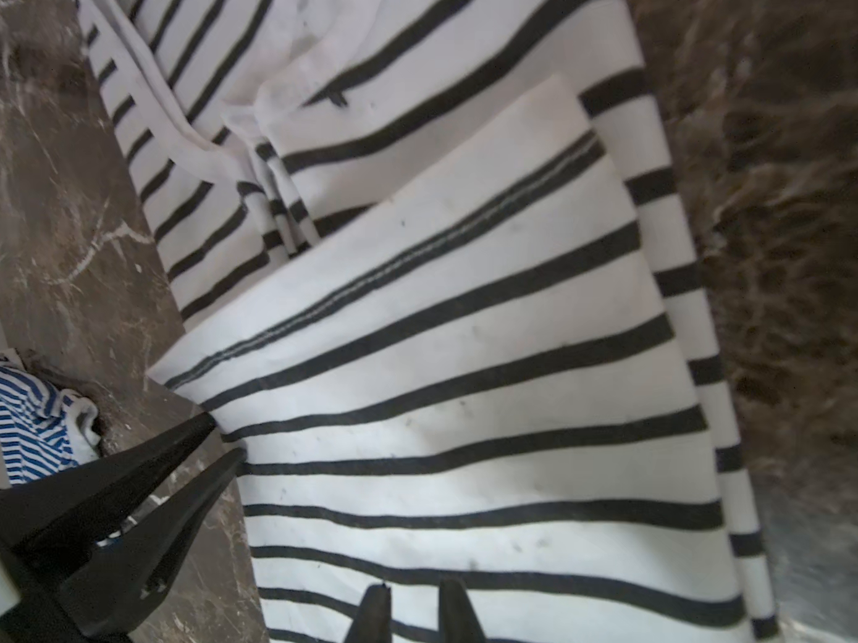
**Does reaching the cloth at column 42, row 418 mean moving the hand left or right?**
left

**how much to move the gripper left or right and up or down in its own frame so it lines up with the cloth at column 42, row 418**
left by 0.292 m, then down by 0.089 m

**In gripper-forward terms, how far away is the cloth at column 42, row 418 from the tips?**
approximately 0.208 m

